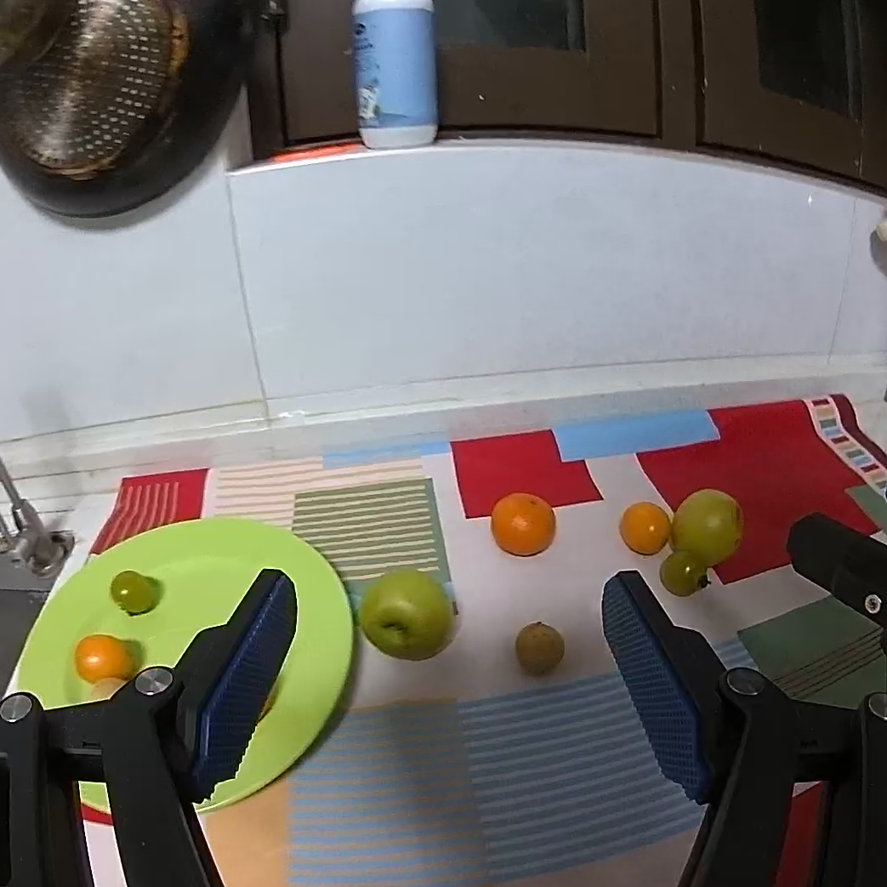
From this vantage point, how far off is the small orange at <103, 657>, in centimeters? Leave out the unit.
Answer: 22.5
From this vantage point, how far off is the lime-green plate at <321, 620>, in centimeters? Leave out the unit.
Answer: 27.2
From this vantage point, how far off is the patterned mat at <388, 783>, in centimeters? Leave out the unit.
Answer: 20.4
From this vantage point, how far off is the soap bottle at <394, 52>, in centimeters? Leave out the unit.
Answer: 29.3
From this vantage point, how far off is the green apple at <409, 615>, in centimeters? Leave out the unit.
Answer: 24.9
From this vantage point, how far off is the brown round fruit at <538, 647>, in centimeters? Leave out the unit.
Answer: 24.9
